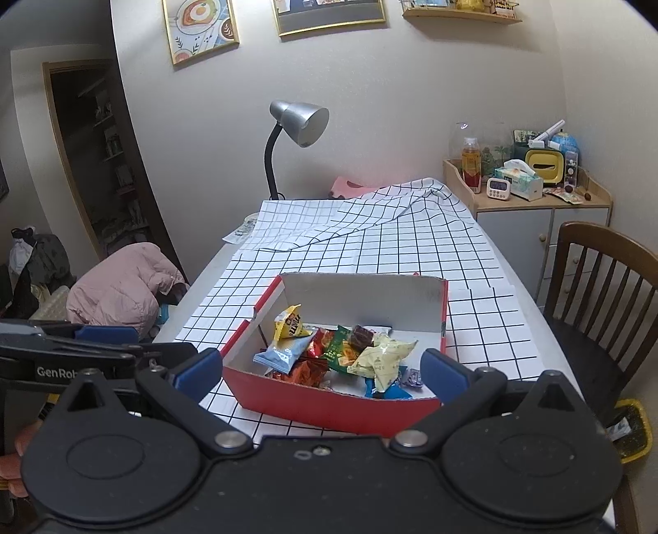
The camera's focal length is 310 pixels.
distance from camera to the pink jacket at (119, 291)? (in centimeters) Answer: roughly 98.7 centimeters
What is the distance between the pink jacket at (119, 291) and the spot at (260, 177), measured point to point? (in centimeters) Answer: roughly 72.2 centimeters
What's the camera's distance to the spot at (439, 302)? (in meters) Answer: roughly 0.460 meters
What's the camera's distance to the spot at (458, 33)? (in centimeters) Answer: roughly 77.6 centimeters
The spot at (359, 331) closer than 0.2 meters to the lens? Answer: no
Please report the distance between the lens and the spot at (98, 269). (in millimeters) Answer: roughly 1013 millimeters
